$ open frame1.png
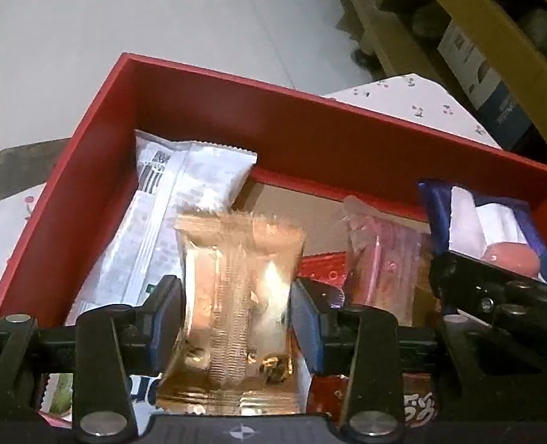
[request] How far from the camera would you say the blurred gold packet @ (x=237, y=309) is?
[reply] That's 15.1 centimeters.
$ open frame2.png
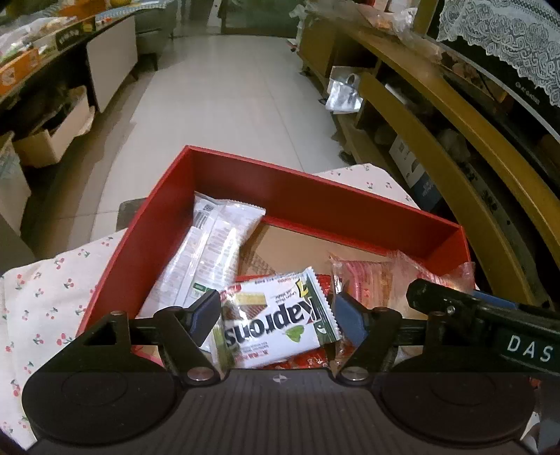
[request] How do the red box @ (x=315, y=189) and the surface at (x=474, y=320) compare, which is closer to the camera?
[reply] Should be the surface at (x=474, y=320).
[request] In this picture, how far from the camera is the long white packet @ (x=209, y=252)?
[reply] Maybe 20.8 centimeters.
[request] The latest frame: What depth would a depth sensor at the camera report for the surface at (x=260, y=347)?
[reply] Its depth is about 14.3 centimeters.
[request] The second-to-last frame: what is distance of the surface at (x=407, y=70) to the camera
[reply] The depth is 63.8 centimeters.
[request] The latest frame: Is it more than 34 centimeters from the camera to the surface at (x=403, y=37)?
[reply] Yes.
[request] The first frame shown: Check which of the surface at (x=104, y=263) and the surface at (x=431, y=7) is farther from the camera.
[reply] The more distant is the surface at (x=431, y=7).
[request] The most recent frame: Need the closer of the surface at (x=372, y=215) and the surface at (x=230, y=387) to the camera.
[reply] Should be the surface at (x=230, y=387).
